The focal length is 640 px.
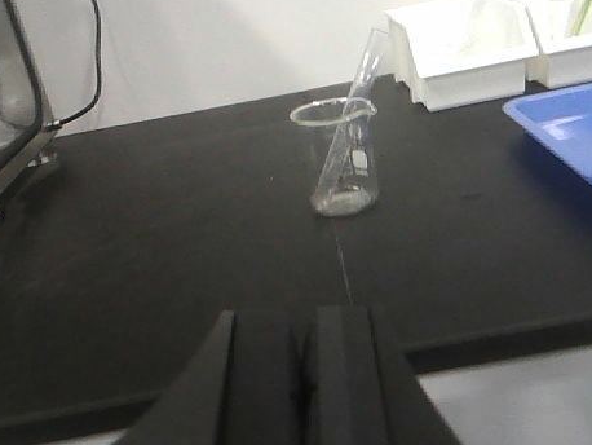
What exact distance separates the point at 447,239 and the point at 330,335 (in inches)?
17.13

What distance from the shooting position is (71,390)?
43.8cm

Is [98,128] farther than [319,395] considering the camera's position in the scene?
Yes

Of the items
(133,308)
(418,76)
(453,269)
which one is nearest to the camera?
(453,269)

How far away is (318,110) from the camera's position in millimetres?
616

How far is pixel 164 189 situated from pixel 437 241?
0.363 meters

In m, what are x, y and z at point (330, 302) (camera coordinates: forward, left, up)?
(0.472, -0.026, -0.059)

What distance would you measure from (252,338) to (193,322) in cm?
38.6

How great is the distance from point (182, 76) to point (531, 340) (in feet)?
2.636

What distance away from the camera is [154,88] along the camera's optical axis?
106.9 centimetres

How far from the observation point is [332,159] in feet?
1.916

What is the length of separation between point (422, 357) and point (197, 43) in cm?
77.8

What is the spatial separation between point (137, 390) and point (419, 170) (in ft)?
1.235

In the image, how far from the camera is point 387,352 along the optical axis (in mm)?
102

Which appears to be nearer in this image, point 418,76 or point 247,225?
point 247,225

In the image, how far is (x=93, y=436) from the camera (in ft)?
1.408

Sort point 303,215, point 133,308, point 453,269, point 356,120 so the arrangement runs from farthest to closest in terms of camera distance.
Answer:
point 303,215 → point 356,120 → point 133,308 → point 453,269

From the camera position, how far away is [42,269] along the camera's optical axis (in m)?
0.616

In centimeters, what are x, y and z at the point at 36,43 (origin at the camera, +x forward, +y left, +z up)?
(102.9, 42.0, 29.1)

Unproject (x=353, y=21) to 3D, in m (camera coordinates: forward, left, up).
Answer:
(1.042, -0.097, 0.334)

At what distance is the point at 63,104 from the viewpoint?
1071 millimetres

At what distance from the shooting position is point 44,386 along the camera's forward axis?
449 mm

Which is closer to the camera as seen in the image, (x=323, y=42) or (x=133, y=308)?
(x=133, y=308)
